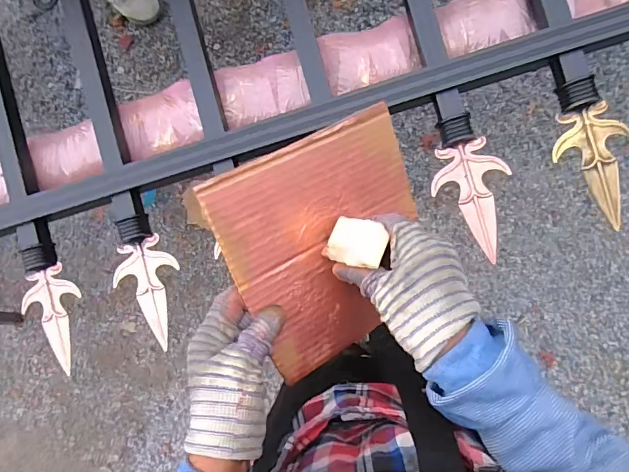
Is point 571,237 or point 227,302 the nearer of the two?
point 227,302

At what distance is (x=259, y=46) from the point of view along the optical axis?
1.15 m

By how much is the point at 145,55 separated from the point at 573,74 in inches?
42.81

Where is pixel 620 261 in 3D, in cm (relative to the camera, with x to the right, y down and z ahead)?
(72.8, 6.1, 104.2)

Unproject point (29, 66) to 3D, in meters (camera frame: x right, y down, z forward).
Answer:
(-0.795, -0.474, 1.222)

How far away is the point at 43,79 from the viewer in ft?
4.05

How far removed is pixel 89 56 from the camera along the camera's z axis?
1.775 feet

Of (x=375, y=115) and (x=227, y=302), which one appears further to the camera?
(x=375, y=115)

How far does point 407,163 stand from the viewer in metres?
1.12

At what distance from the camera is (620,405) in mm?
1026

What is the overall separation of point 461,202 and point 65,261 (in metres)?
1.11

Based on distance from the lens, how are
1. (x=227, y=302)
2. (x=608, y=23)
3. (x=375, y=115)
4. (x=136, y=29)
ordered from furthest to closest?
1. (x=136, y=29)
2. (x=608, y=23)
3. (x=375, y=115)
4. (x=227, y=302)

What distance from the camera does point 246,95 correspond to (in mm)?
543

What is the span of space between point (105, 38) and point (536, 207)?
1.21 meters

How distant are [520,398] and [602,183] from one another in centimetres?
32.4

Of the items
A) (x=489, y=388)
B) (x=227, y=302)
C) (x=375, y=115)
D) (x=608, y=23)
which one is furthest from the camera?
(x=608, y=23)

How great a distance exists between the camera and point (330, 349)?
0.38 metres

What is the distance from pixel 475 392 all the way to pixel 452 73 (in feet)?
1.17

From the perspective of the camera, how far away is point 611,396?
103.1cm

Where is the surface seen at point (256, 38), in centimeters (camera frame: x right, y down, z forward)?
(-15.2, -51.9, 115.2)

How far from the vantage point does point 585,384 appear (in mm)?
1043

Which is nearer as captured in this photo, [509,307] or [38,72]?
[509,307]

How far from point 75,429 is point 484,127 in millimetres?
1358
